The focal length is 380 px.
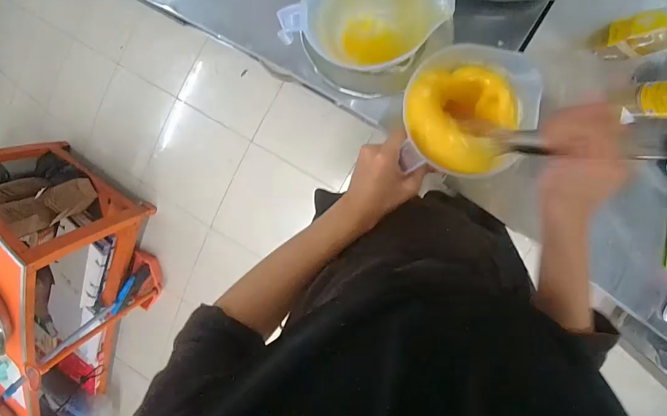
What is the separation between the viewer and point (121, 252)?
1.454 metres

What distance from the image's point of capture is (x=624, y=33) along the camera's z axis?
44.7 cm

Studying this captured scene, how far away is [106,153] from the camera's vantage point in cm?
152.3

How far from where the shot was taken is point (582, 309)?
28.7cm

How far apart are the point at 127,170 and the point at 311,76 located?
131.5cm

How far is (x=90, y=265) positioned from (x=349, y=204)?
1.358 m

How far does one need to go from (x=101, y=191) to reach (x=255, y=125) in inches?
29.12

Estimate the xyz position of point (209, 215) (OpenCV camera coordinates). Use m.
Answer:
(-0.515, 0.029, 1.515)

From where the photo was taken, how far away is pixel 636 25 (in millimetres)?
408

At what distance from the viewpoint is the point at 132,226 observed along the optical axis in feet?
4.744

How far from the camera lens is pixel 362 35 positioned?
54.2 centimetres

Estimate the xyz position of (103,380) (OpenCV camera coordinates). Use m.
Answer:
(-1.261, 0.874, 1.585)

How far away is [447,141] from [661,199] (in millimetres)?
540

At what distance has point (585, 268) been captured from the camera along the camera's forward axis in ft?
0.914

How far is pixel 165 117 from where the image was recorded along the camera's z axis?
1.485m

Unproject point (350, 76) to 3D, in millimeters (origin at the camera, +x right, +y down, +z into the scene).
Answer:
(22, -198, 545)
